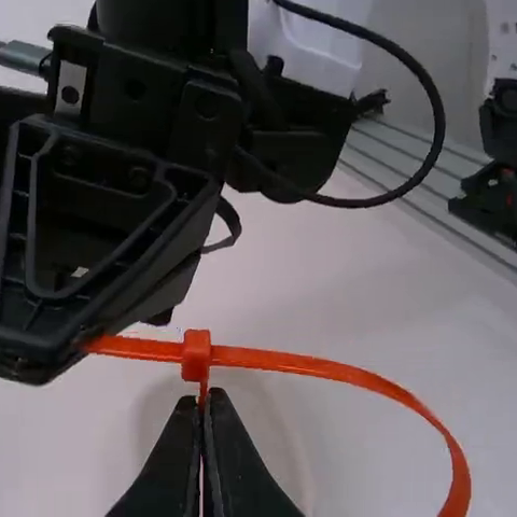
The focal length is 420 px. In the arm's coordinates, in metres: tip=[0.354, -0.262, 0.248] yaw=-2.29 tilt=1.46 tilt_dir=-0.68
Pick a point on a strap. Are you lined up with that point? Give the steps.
Strap: at (197, 354)
Where the gripper would land if it went straight down: (203, 415)
Error right in the picture ≈ 0.008 m
Error up in the picture ≈ -0.004 m
Picture right, in the arm's axes = (cos(yaw), sin(yaw)) = (cos(-2.29), sin(-2.29)) = (-0.659, -0.752)
Picture up, in the arm's axes = (-sin(yaw), cos(yaw)) = (0.752, -0.659)
Move = error right * picture right + error up * picture up = 0.008 * (-0.659, -0.752) + (-0.004) * (0.752, -0.659) = (-0.008, -0.003) m
Target = tip + move = (0.354, -0.262) + (-0.008, -0.003) = (0.346, -0.265) m
Distance to move = sqrt((-0.008)^2 + (-0.003)^2) = 0.009 m
Lined up (within 0.02 m)? 0.009 < 0.02, so yes
